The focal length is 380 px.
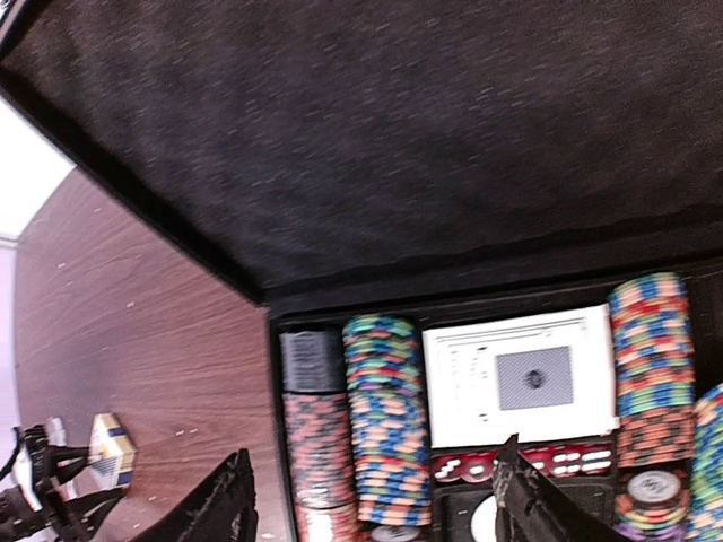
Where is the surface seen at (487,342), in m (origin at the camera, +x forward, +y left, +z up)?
(0.182, -0.060, -0.037)

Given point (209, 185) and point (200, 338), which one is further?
point (200, 338)

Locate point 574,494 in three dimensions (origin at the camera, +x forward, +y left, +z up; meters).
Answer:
(0.159, -0.110, -0.120)

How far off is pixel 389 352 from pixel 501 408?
64mm

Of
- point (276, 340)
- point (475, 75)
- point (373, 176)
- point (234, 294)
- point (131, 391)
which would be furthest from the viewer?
point (131, 391)

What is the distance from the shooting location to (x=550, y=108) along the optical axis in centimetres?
11.3

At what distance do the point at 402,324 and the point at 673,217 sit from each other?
0.492ft

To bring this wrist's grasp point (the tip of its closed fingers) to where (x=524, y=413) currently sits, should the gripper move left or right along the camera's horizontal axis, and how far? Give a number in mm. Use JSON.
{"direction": "right", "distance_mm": 75}

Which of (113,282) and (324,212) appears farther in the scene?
(113,282)

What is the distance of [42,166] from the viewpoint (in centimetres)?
48.4

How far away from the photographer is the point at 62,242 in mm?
482

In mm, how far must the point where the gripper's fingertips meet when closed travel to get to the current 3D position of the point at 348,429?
120

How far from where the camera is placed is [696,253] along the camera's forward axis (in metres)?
0.136

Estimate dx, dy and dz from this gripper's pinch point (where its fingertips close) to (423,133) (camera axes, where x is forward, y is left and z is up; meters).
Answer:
(0.038, -0.018, 0.102)

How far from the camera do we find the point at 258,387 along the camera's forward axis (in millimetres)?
272

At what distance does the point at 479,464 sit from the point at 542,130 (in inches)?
6.49

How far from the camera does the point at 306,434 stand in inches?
7.83

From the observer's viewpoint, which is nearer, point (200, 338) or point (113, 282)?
point (200, 338)

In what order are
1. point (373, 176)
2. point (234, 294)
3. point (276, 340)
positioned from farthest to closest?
point (234, 294)
point (276, 340)
point (373, 176)

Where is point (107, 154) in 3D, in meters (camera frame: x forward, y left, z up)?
(0.138, 0.115, 0.051)

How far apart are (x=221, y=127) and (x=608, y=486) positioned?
9.60 inches

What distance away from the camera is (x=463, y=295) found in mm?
188

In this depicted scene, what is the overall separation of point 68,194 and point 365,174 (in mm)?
619

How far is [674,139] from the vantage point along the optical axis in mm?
113

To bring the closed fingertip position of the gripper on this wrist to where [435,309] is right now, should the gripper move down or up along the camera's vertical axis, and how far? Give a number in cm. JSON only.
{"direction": "up", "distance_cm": 3.3}

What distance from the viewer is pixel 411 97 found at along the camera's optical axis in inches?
4.60

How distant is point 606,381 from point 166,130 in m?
0.222
